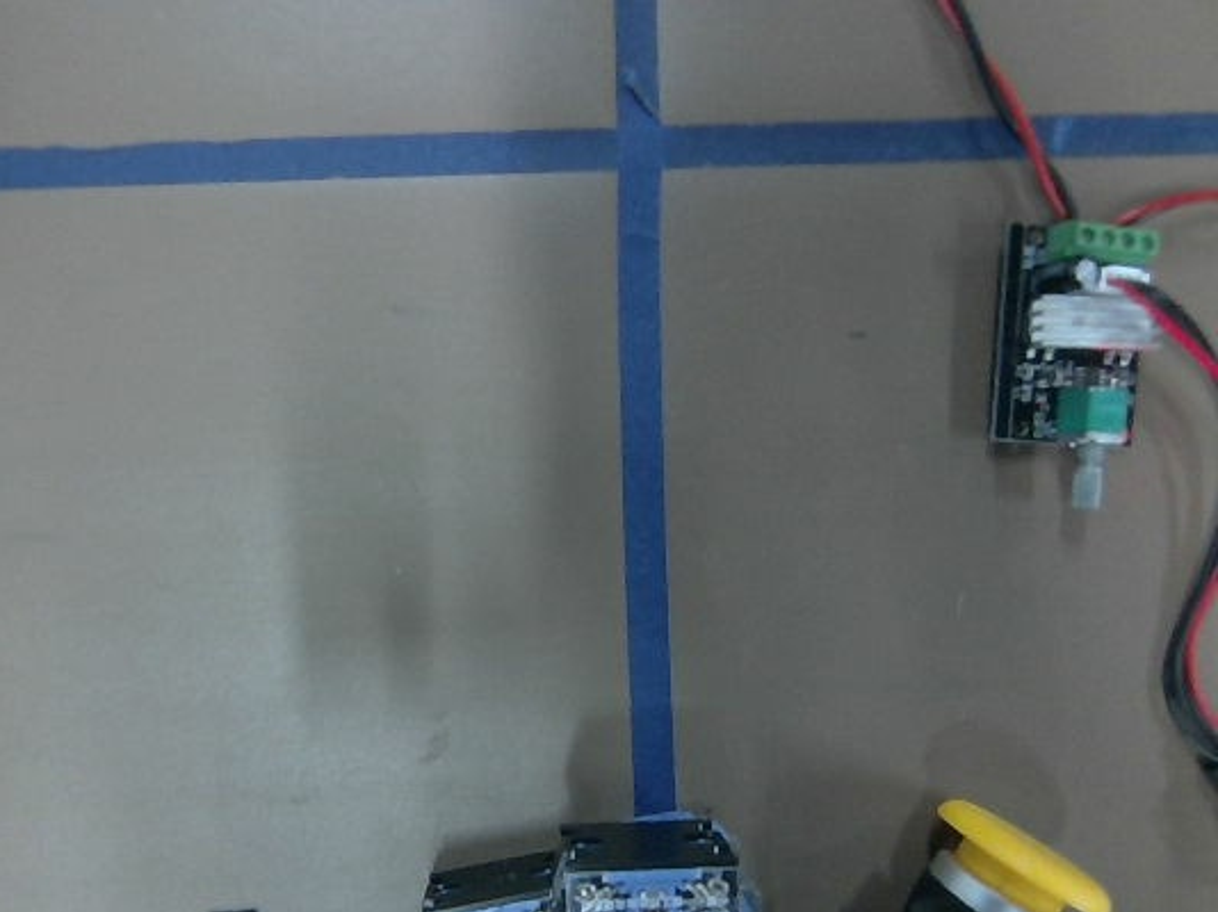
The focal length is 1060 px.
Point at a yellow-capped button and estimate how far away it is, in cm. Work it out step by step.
Position in the image: (1038, 878)
Opposite edges: (1004, 894), (1037, 843)
Apparent size = sqrt((1037 - 1004)**2 + (894 - 843)**2) = 61 px
Actual size ~ 1.3 cm
Distance from the camera = focal length * actual size / apparent size = 1060 * 1.3 / 61 = 22.6 cm
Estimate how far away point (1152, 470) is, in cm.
25.2
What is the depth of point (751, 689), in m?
0.25
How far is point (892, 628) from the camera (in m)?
0.25
